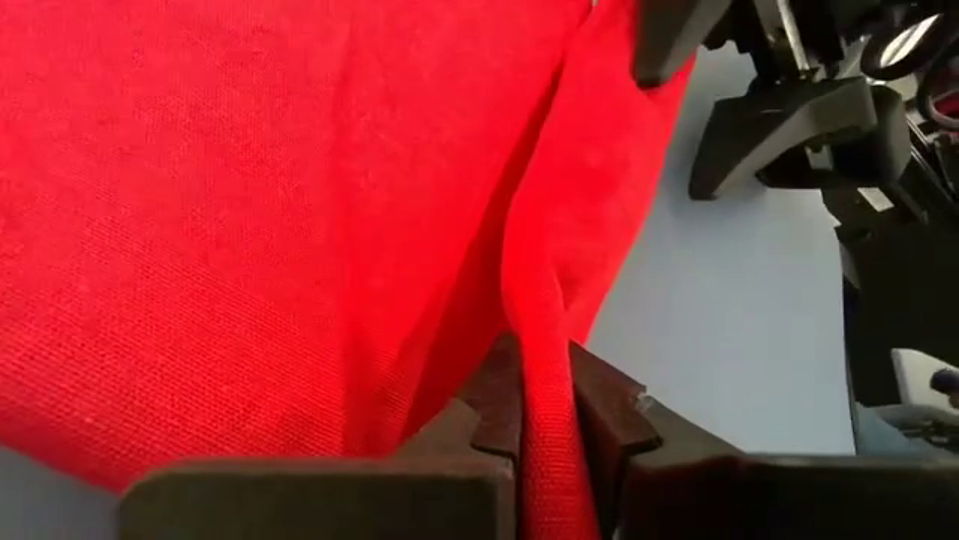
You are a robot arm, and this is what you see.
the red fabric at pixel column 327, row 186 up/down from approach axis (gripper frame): up: 1.4 inches
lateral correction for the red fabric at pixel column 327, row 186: left
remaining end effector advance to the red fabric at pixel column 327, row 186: 0.7 inches
